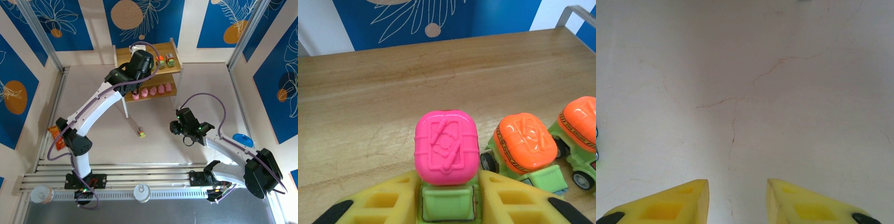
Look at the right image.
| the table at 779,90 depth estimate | 18 cm. |
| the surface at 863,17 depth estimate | 17 cm. |
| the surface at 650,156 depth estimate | 19 cm. |
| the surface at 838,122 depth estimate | 16 cm. |
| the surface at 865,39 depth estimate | 17 cm. |
